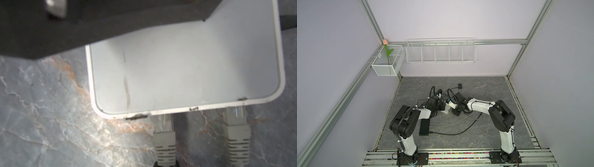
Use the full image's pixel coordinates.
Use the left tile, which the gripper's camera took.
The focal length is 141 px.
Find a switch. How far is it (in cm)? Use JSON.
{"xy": [184, 65], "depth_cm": 7.7}
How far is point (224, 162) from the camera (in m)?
0.096
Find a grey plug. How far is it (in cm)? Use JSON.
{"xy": [164, 139], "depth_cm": 8.3}
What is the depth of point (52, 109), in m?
0.103
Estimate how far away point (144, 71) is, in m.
0.077
